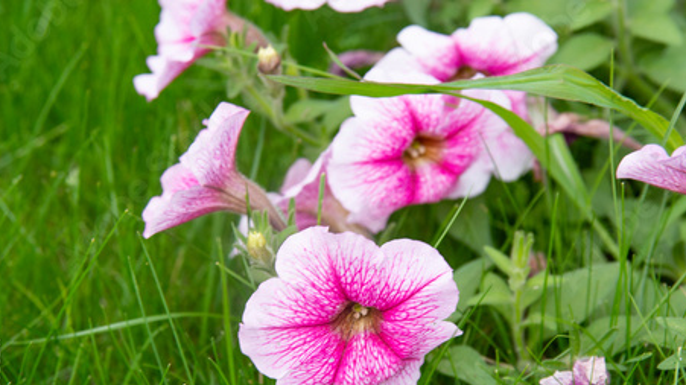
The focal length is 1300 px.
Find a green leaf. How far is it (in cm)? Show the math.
Location: (522, 81)
Endpoints: (269, 78), (680, 136)
Apparent size = sqrt((680 - 269)^2 + (136 - 78)^2) = 415 px
Actual size ≈ 13.9 cm
Distance = focal length * actual size / apparent size = 1300 * 13.9 / 415 = 43.5 cm
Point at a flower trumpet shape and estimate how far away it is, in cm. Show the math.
Location: (349, 320)
Endpoints: (247, 355), (454, 282)
Apparent size = sqrt((454 - 247)^2 + (355 - 282)^2) = 219 px
Actual size ≈ 7.2 cm
Distance = focal length * actual size / apparent size = 1300 * 7.2 / 219 = 42.7 cm
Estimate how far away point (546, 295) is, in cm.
47.2
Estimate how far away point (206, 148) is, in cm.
44.3
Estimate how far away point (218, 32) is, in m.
0.526
